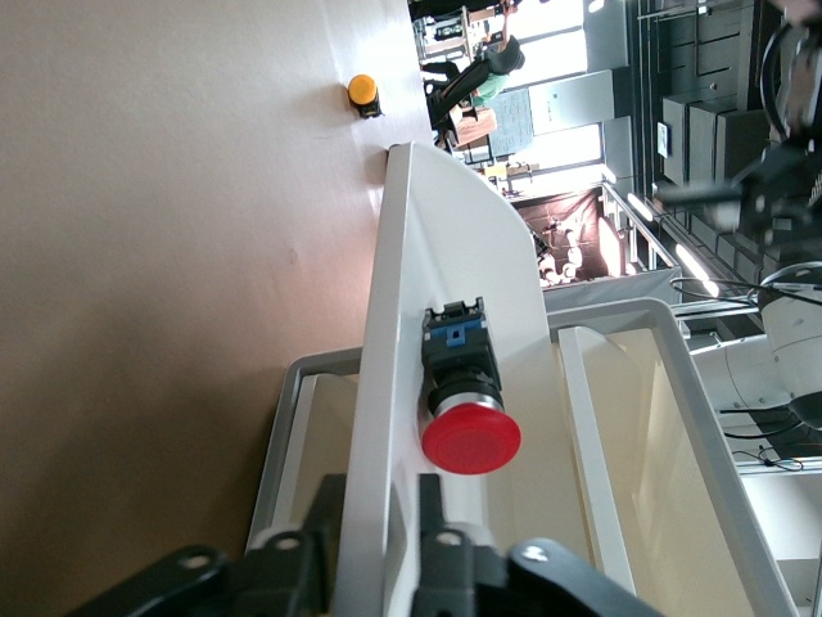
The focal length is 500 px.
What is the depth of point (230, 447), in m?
0.31
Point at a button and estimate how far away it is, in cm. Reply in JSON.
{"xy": [469, 411], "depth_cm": 19.5}
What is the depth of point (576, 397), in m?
0.31
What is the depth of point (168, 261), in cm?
28.1
